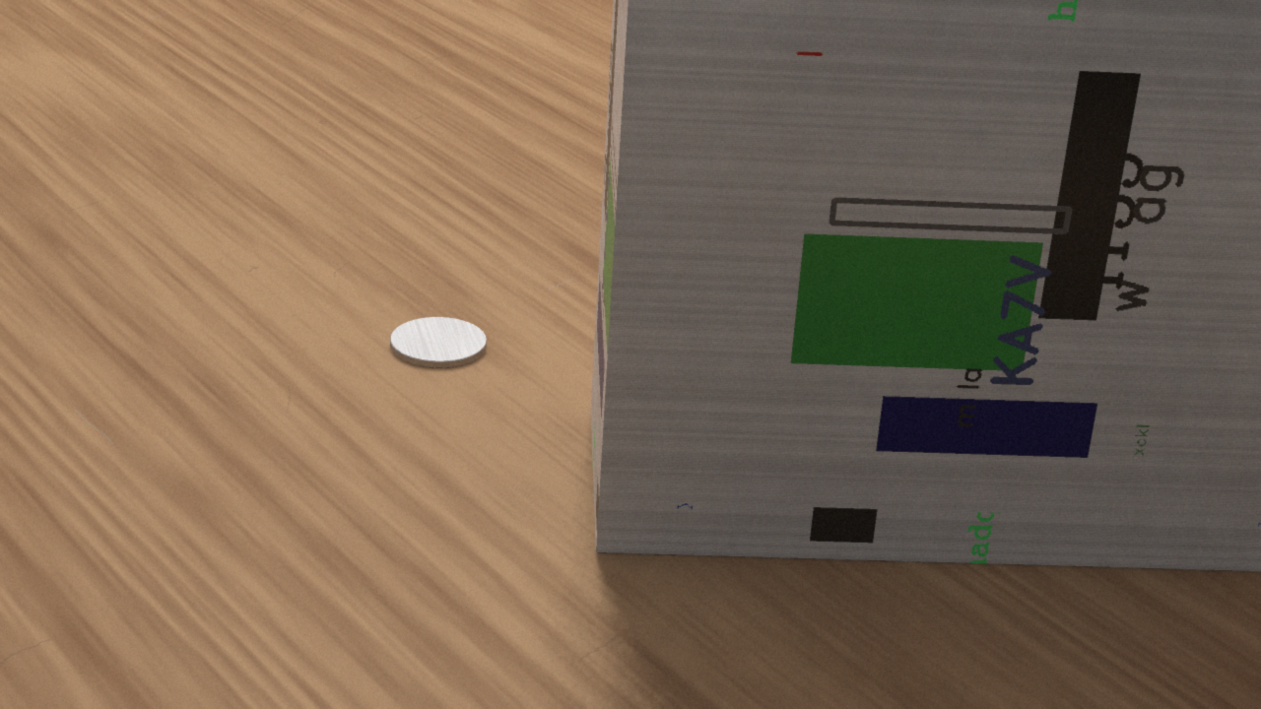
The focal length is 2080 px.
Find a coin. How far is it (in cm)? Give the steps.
Position in the image: (438, 342)
Edges: (390, 342), (486, 342)
Apparent size = 486 - 390 = 96 px
True size: about 2.3 cm
Depth = focal length * true size / apparent size = 2080 * 2.3 / 96 = 49.8 cm
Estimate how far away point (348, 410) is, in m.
0.481
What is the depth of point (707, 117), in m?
0.388
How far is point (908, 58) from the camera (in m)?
0.384
